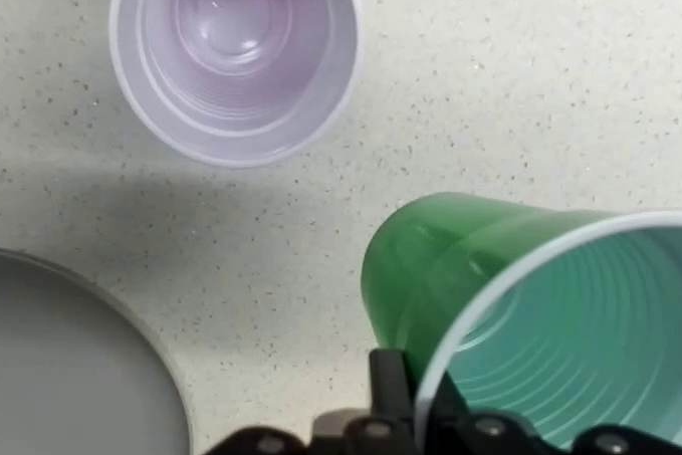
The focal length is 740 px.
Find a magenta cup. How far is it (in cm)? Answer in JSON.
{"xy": [235, 44], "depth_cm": 36.8}
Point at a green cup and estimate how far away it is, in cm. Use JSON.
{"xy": [646, 320], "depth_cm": 19.6}
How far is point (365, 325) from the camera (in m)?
0.453
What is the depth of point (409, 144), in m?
0.403
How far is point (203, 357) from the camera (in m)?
0.458
